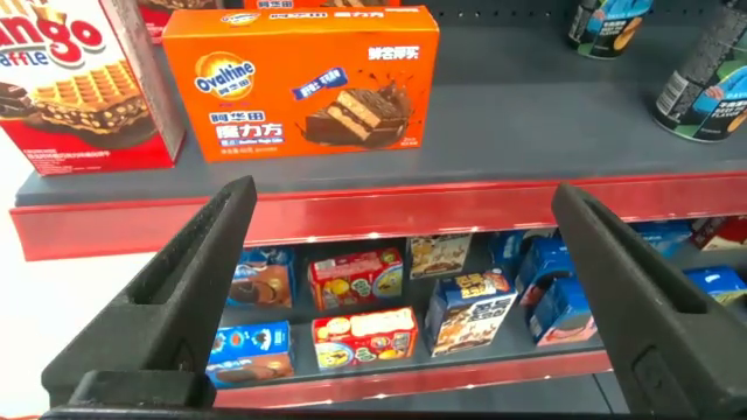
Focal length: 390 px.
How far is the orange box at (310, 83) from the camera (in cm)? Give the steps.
Physical span ≈ 16.3 cm
Edge pixels: (178, 86), (430, 81)
Span in the image = √((430 - 178)² + (86 - 81)²) = 252 px
Distance from the camera = focal length × physical span / span in the image = 390 × 16.3 / 252 = 25.2 cm
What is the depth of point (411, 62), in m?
0.254
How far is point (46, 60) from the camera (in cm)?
21.7
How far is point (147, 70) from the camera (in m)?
0.240
